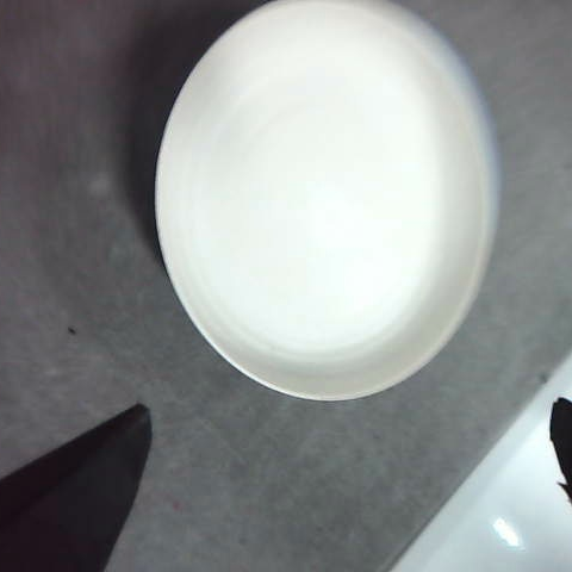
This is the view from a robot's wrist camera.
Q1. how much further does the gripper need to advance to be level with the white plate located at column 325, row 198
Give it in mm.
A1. Approx. 204 mm.

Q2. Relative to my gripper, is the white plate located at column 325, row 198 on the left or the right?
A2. Left.

